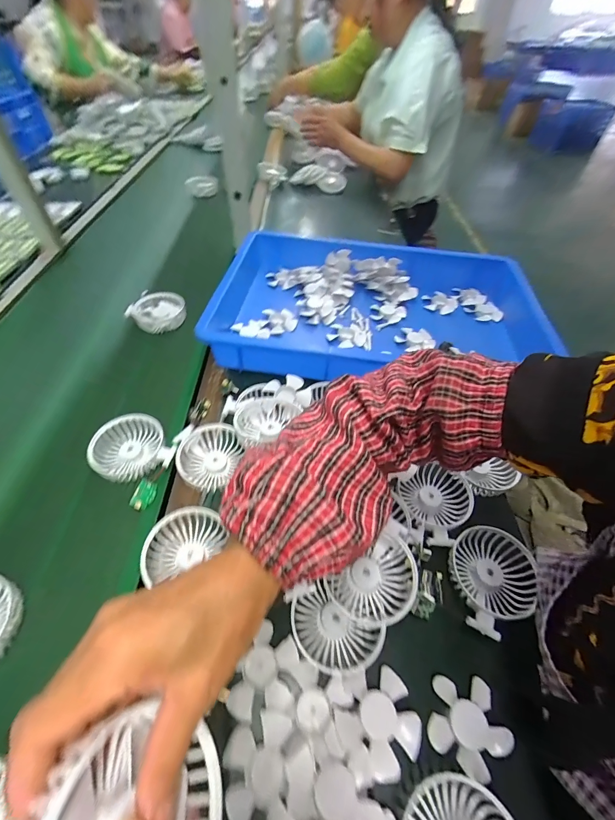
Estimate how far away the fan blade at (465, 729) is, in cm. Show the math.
Edges: (476, 676), (476, 781)
True size: about 9.5 cm
Size in pixels = 781 - 676 = 105 px
Focal length: about 330 px
Depth = focal length * true size / size in pixels = 330 * 9.5 / 105 = 29.9 cm
